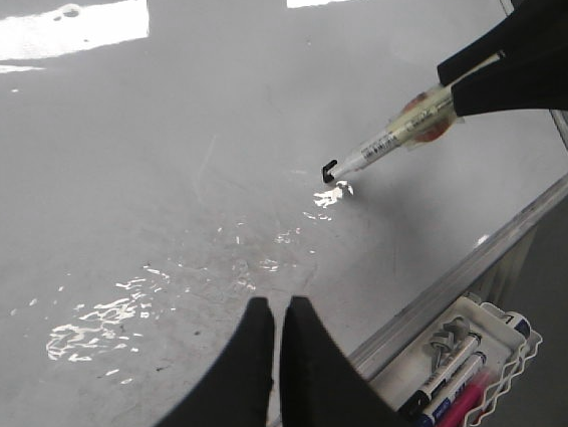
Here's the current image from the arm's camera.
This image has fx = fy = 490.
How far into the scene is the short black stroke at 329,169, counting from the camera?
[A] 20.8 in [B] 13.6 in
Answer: B
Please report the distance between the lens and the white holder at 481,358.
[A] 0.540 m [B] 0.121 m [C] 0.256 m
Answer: A
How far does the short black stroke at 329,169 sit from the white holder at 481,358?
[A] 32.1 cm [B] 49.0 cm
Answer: A
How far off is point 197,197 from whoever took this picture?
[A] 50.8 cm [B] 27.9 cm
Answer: B
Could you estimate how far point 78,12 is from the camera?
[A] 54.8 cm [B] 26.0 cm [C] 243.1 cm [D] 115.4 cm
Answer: B
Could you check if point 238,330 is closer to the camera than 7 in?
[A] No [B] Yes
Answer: B
